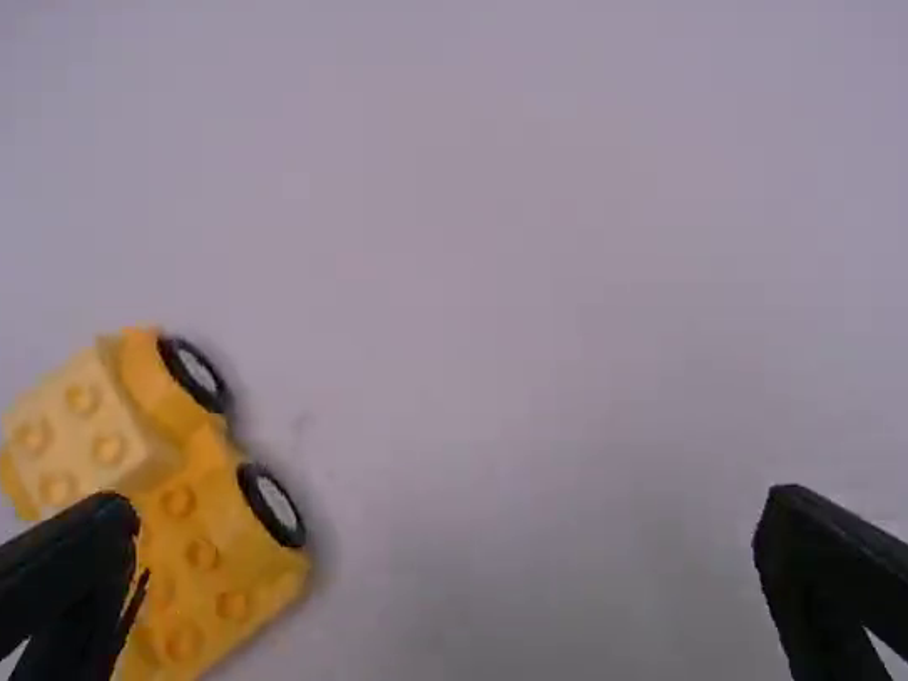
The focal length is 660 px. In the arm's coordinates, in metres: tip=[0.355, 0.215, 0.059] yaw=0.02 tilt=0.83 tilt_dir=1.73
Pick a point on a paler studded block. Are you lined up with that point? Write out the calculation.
Paler studded block: at (86, 432)
Spot straight below the gripper: (504, 533)
Error right in the image ~ -0.106 m
Error up in the image ~ 0.025 m
Image right, in the arm's axes = (cos(yaw), sin(yaw)) = (cos(0.02), sin(0.02)) = (1.000, 0.020)
Image up, in the arm's axes = (-sin(yaw), cos(yaw)) = (-0.020, 1.000)
Move = error right * image right + error up * image up = -0.106 * (1.000, 0.020) + 0.025 * (-0.020, 1.000) = (-0.106, 0.023) m
Goal = tip + move = (0.355, 0.215) + (-0.106, 0.023) = (0.249, 0.238) m
Distance to move = sqrt((-0.106)**2 + 0.023**2) = 0.108 m
Lined up (within 0.02 m)? 0.108 >= 0.02, so no
